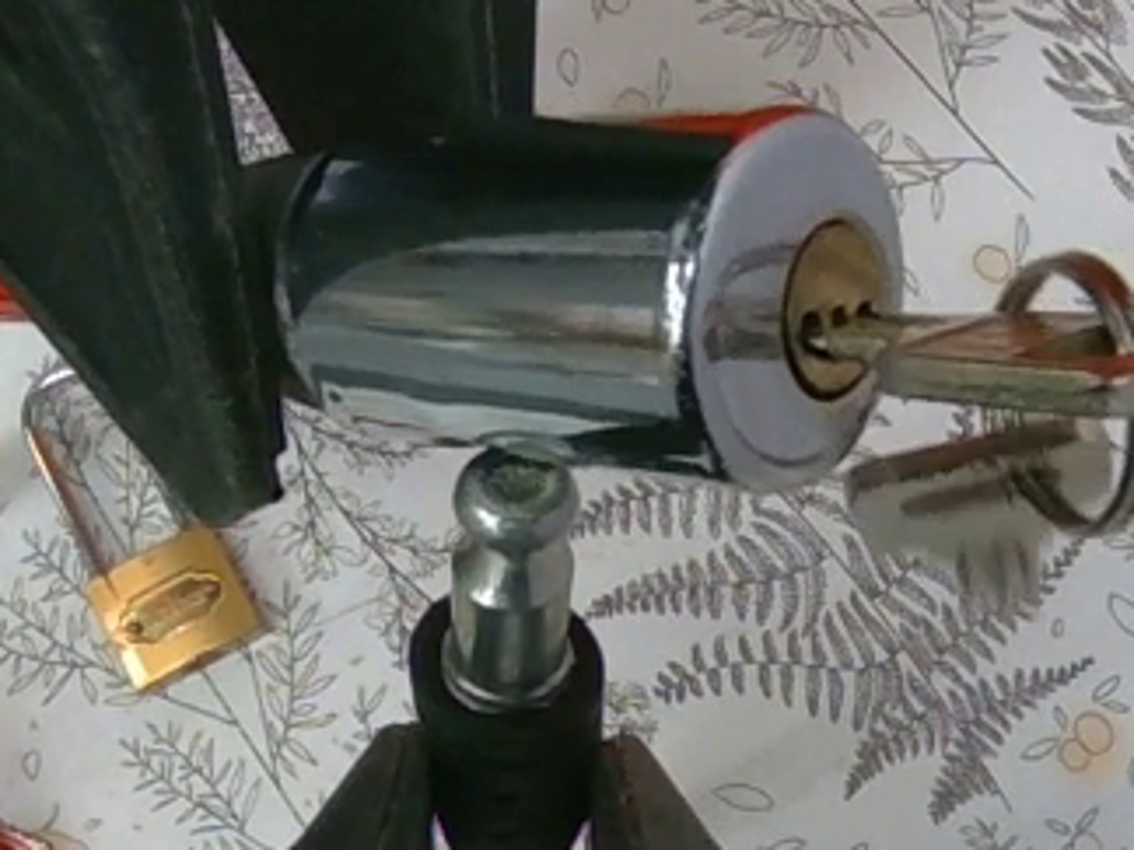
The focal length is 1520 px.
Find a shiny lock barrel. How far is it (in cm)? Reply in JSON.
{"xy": [554, 278], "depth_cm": 9.9}
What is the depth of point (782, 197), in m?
0.095
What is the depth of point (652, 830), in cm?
11.5
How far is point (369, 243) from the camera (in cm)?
10.8
